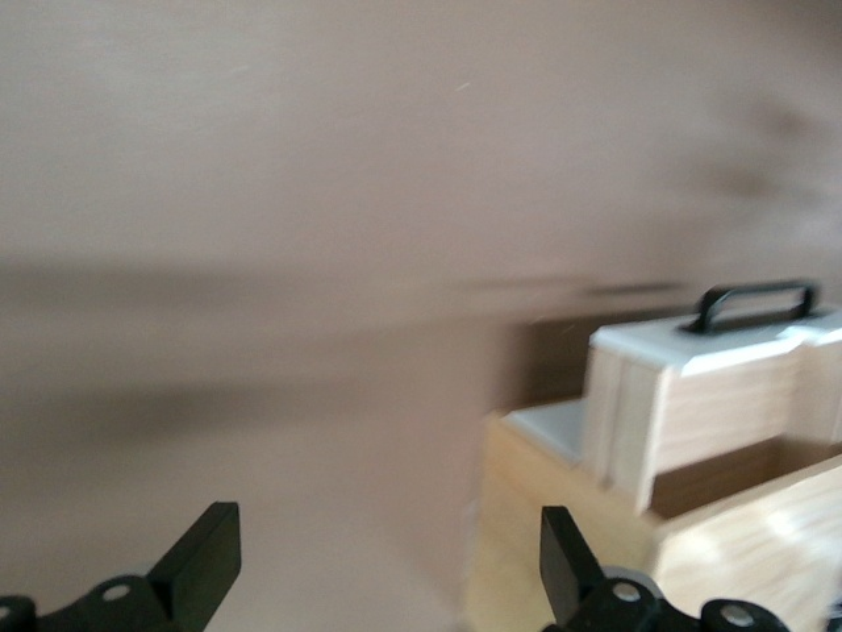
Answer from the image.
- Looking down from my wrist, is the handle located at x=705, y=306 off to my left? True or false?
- false
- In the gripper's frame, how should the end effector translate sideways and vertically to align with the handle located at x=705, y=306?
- Move 23.7 cm to the right and 5.3 cm up.
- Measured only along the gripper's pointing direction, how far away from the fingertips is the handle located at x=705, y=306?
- Close to 25.2 cm.
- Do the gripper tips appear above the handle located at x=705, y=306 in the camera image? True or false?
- False.
